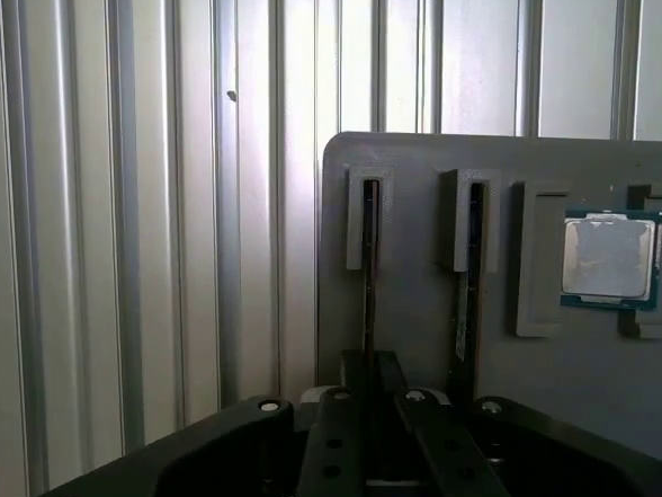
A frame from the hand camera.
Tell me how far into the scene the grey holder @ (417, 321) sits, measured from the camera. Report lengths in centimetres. That's 17.0 cm.
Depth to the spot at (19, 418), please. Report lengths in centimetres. The camera is 18.1 cm from the spot at (19, 418).
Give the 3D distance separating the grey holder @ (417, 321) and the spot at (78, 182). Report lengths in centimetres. ~14.2 cm
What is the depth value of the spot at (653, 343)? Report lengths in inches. Roughly 6.8 in.
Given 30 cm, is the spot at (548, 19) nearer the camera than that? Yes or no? yes
